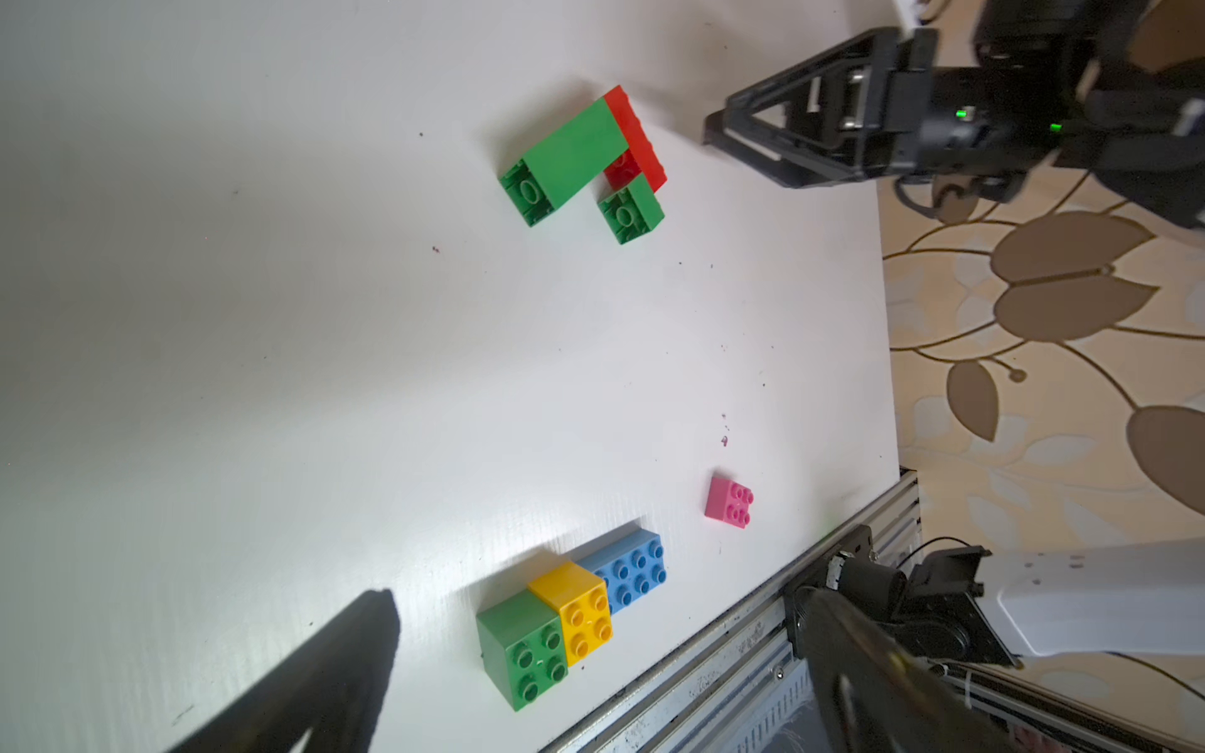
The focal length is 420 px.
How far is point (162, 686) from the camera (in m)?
0.15
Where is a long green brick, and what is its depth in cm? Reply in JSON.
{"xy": [567, 160], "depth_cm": 23.7}
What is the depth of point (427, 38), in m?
0.22
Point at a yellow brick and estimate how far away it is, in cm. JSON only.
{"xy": [571, 589], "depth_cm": 23.3}
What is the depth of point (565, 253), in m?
0.27
